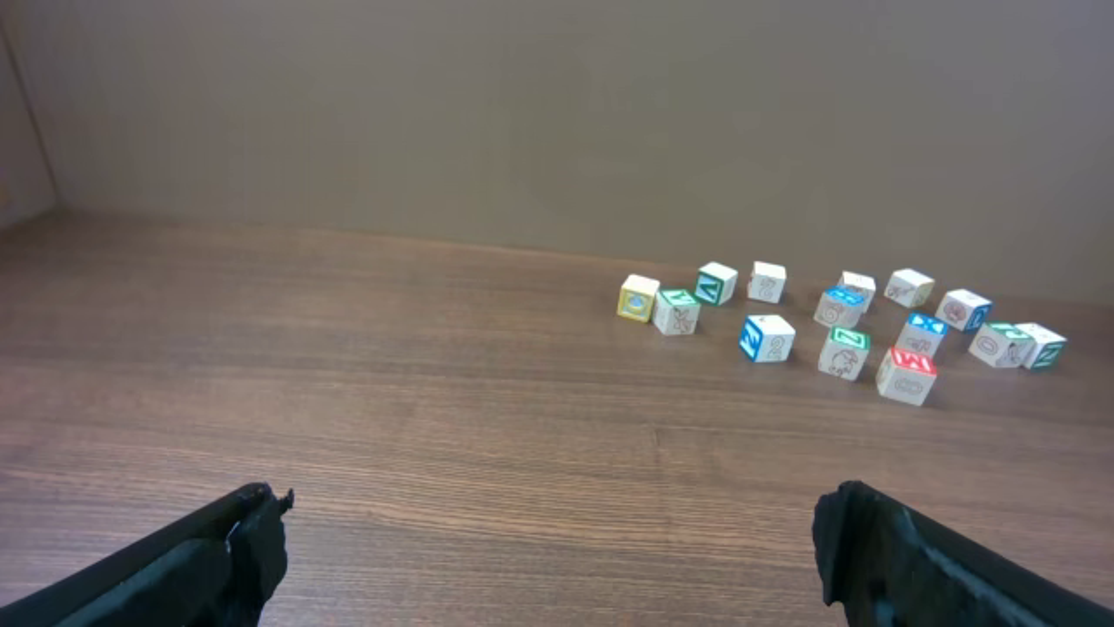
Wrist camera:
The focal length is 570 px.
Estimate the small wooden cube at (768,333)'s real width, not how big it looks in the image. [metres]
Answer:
Approximately 0.041 metres
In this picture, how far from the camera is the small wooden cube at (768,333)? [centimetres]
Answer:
Approximately 45.9 centimetres
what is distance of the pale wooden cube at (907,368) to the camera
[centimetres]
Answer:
Approximately 42.9 centimetres
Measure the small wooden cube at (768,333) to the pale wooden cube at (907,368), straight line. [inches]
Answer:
Approximately 4.1 inches
